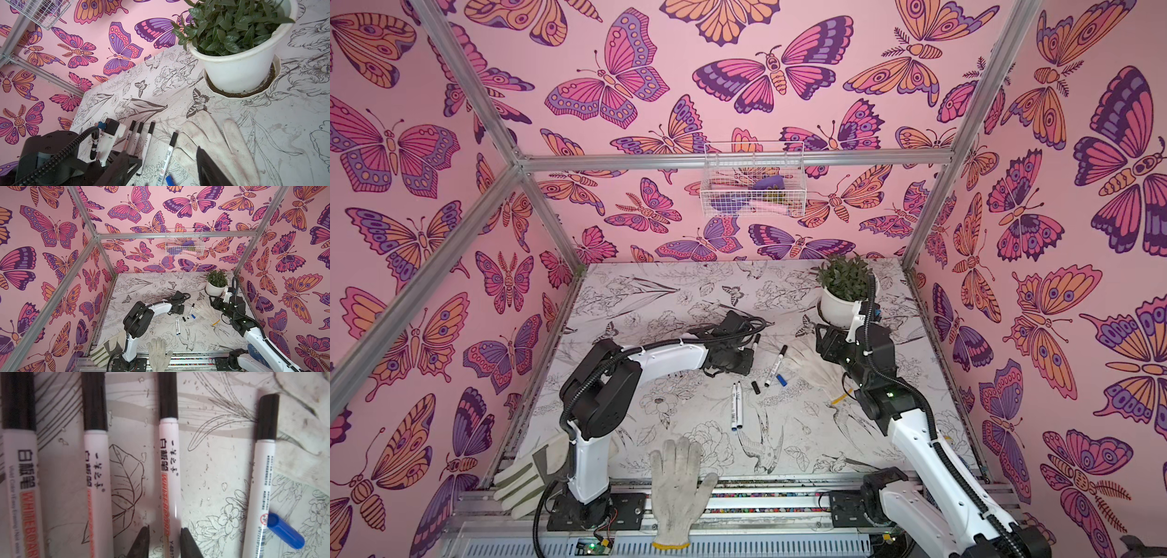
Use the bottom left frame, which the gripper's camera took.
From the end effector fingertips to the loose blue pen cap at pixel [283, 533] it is 106 mm.
